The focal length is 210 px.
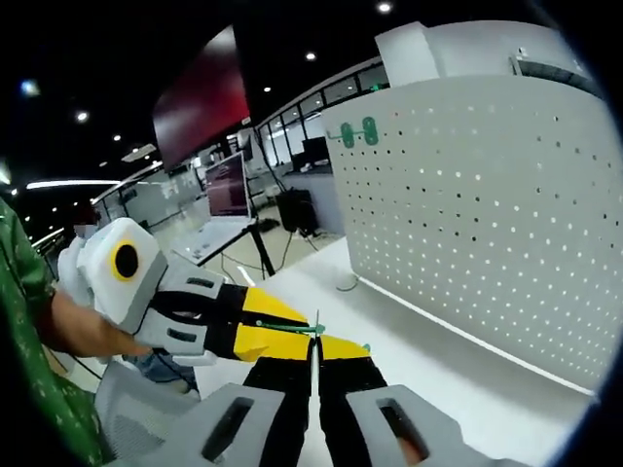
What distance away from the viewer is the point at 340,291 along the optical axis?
451 millimetres

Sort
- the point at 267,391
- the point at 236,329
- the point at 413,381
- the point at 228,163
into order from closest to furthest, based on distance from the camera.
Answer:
the point at 267,391 < the point at 236,329 < the point at 413,381 < the point at 228,163

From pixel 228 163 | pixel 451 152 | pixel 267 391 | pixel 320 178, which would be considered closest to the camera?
pixel 267 391

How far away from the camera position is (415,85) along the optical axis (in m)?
0.17

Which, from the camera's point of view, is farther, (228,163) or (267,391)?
(228,163)

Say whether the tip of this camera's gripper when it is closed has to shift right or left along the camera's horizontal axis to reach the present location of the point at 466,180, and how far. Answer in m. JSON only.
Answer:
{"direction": "right", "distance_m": 0.162}

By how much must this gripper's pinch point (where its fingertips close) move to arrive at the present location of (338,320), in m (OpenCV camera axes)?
(0.034, 0.099, 0.248)

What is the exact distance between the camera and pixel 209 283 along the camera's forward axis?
0.15 meters

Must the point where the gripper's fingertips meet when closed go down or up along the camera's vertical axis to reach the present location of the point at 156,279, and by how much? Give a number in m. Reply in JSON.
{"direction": "up", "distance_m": 0.024}

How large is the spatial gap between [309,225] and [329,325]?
231.9cm

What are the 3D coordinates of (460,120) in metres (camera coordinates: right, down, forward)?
(0.157, -0.130, 0.150)

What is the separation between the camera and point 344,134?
311 mm

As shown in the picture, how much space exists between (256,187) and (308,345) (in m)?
4.90

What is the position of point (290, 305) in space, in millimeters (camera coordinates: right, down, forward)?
(-54, 145, 446)

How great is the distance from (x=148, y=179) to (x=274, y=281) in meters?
6.11

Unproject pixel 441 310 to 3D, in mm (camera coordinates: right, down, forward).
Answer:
(215, 119, 286)

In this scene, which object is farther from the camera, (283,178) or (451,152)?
(283,178)

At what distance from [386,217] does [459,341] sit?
25.0 centimetres

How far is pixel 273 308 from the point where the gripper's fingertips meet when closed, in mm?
42

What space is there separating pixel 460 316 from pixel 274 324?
0.29 meters

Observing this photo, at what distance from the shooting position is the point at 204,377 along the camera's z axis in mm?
288

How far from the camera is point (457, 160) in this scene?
0.589 feet

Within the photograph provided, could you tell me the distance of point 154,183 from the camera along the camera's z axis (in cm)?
430.4

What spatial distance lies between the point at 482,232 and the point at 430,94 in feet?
0.56

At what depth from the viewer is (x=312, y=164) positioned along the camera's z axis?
2701 mm

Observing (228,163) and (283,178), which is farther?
(283,178)

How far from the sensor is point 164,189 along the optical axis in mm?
4475
